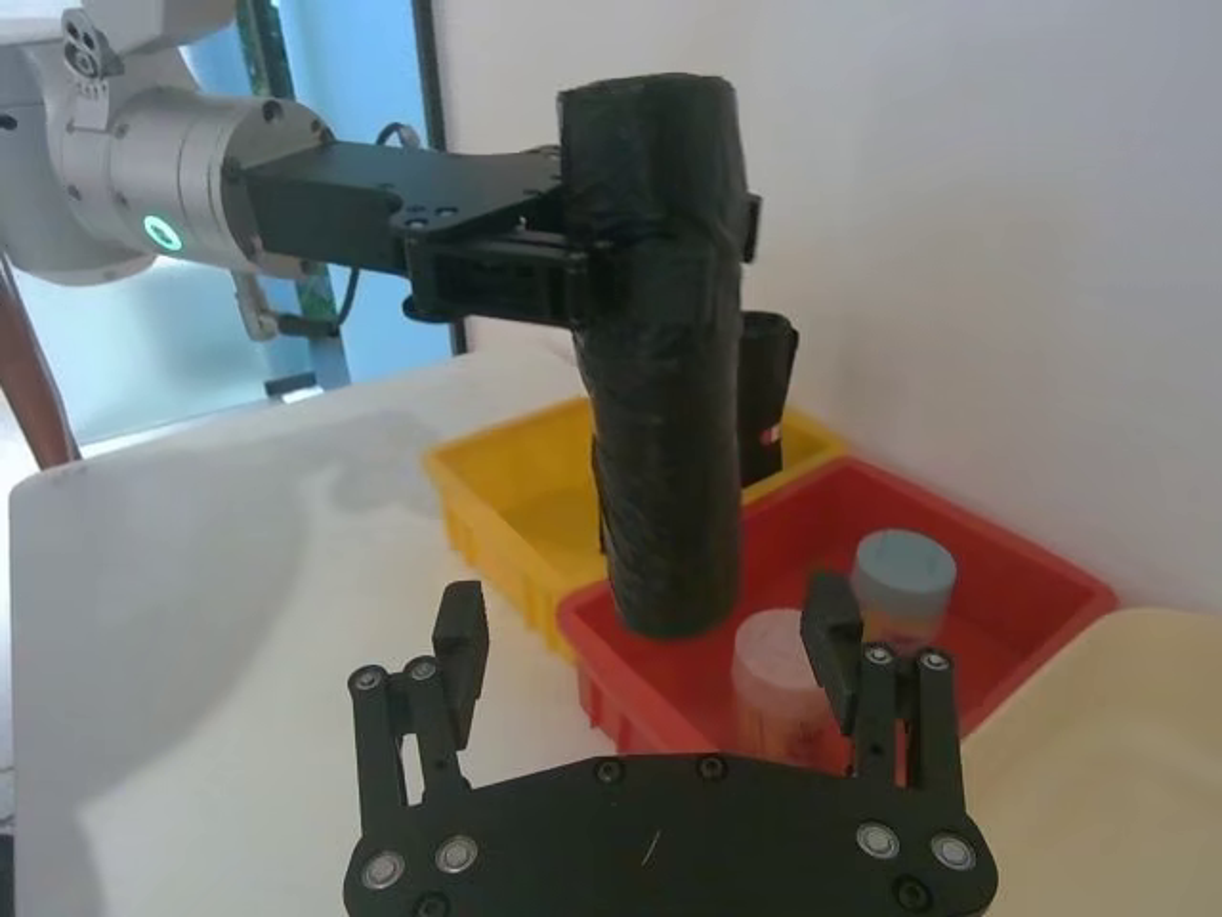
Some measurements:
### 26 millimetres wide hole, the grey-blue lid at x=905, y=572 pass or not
no

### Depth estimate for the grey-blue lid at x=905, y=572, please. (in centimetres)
around 37.8 centimetres

